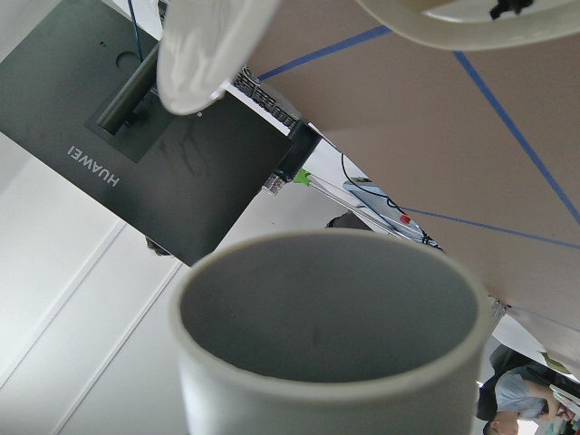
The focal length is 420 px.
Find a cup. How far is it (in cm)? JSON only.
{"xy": [324, 331], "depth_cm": 15.1}
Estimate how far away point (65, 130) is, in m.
0.773
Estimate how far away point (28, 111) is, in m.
0.772
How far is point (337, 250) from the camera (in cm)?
14.6
